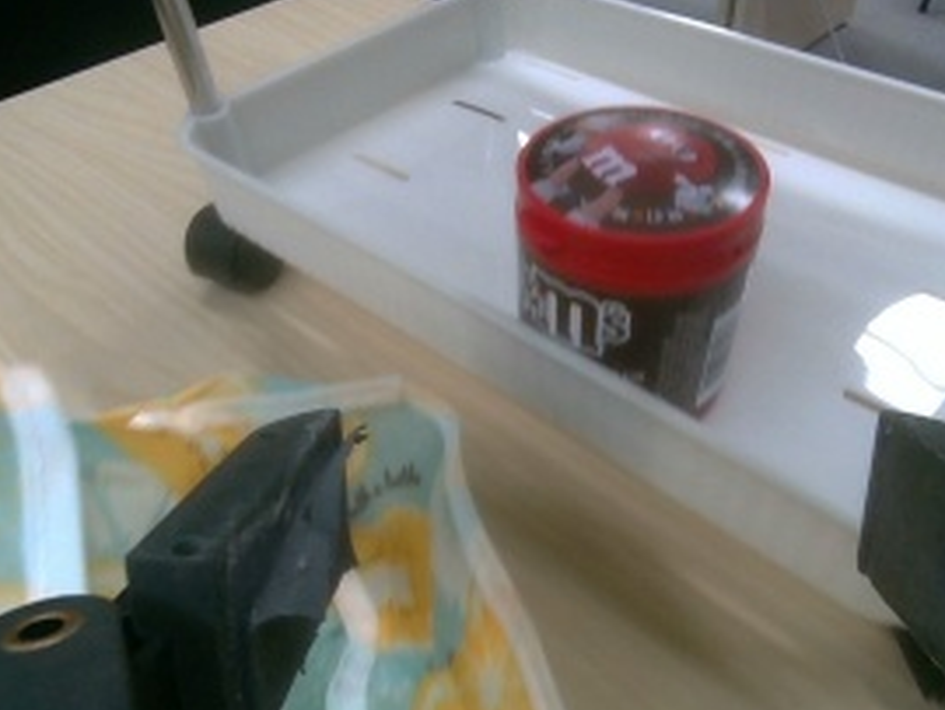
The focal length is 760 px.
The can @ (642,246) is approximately 60 mm in width.
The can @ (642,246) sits 181 mm from the camera.
